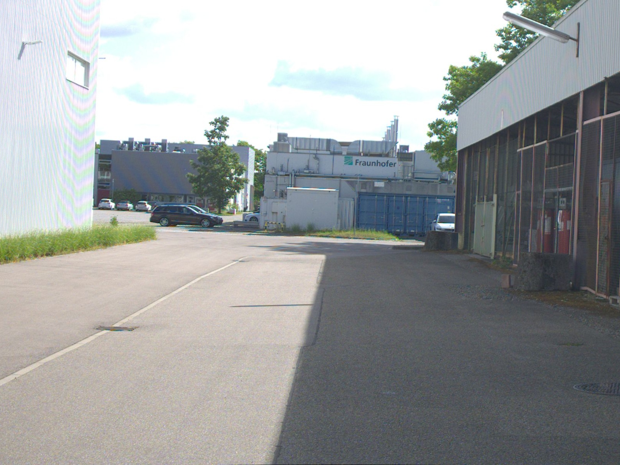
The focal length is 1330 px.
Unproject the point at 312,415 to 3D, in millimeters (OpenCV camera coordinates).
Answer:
(16, 1333, 9740)

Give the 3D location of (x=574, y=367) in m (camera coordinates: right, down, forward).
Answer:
(2.60, 1.32, 13.02)

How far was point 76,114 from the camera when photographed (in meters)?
46.5

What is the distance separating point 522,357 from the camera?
45.3 ft

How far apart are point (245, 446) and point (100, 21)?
43578 mm

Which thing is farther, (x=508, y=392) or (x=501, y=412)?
(x=508, y=392)

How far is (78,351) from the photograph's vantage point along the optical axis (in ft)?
47.1

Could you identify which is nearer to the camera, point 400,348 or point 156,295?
point 400,348

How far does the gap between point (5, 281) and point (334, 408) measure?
1455cm

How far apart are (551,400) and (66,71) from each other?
3610 cm

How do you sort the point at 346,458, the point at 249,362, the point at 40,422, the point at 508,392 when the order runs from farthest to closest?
the point at 249,362, the point at 508,392, the point at 40,422, the point at 346,458

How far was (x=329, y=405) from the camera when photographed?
10.1m

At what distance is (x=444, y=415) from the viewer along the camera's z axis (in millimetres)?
9730

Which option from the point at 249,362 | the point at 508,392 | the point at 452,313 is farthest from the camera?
the point at 452,313

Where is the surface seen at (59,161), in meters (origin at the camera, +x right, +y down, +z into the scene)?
(-8.32, -2.36, 44.12)

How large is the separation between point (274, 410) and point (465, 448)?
1908mm

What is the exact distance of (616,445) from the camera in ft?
28.4

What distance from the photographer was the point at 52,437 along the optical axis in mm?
8896

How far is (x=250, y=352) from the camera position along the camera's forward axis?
45.8 feet

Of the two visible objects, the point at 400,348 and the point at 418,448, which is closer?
the point at 418,448

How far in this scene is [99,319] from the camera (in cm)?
1804

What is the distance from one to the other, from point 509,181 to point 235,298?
68.5 ft

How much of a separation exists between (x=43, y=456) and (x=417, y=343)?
24.2ft
